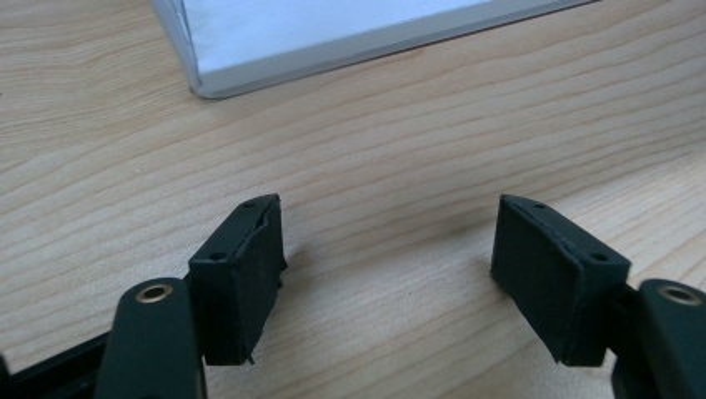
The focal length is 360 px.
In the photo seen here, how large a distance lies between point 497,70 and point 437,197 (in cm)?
6.9

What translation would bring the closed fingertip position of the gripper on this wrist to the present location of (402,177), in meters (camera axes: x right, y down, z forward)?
(0.007, -0.015, 0.010)

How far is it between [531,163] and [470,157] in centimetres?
2.1

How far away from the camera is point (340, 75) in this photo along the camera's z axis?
0.491 ft

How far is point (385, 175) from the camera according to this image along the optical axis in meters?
0.125

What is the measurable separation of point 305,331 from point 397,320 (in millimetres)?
25

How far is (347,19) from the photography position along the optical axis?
0.144 metres

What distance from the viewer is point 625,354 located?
0.062 m

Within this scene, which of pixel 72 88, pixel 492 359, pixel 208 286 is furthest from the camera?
pixel 72 88

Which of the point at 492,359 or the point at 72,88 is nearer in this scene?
the point at 492,359

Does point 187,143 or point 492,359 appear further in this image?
point 187,143

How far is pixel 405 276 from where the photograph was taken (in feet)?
0.349

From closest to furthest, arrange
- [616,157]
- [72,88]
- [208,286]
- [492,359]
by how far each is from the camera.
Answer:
[208,286] → [492,359] → [616,157] → [72,88]

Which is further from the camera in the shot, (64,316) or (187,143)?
(187,143)

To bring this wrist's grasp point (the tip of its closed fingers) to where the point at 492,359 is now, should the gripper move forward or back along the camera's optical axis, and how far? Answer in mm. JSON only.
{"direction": "back", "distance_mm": 19}

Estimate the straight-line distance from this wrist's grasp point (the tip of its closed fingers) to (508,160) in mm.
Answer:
52

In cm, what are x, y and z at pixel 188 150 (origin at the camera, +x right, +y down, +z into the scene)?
(-6.0, -1.8, 13.1)

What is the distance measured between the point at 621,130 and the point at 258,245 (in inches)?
5.39

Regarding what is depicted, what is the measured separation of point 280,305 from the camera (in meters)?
0.103

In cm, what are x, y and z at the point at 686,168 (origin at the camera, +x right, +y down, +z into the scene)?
(11.5, -1.1, 12.4)

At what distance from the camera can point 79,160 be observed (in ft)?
0.423

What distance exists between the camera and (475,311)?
10.1cm

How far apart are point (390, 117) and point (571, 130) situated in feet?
0.221

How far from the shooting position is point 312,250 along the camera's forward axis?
4.37 inches

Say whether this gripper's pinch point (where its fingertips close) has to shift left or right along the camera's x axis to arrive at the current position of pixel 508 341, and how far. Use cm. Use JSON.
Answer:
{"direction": "right", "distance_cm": 3.2}

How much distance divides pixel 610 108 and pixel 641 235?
5.4 centimetres

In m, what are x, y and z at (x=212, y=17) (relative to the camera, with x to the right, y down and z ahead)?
(-0.057, -0.074, 0.145)
